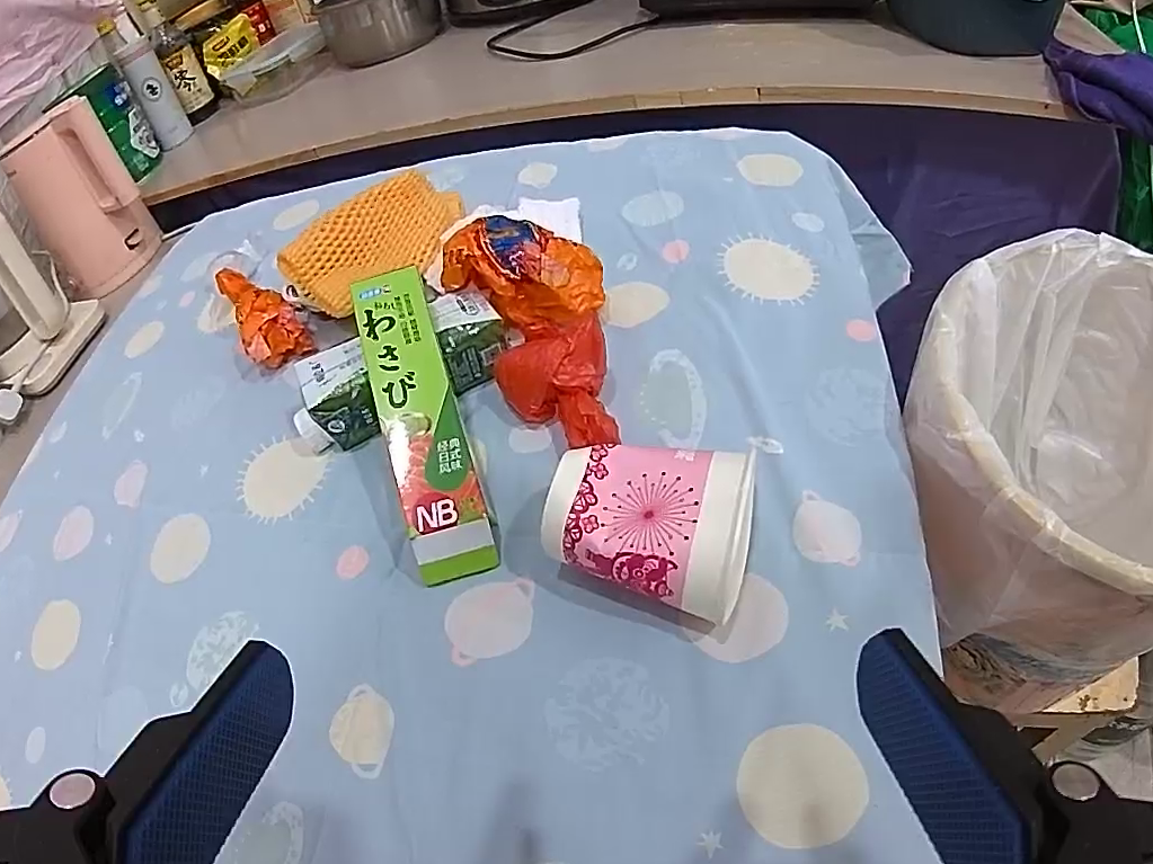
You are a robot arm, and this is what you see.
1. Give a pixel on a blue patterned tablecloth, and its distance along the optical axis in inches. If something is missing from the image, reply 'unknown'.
(453, 774), 10.5 in
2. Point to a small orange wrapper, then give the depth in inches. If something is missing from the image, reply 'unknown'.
(262, 319), 17.6 in
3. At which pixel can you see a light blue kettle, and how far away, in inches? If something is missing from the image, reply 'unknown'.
unknown
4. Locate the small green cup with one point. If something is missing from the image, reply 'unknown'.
unknown
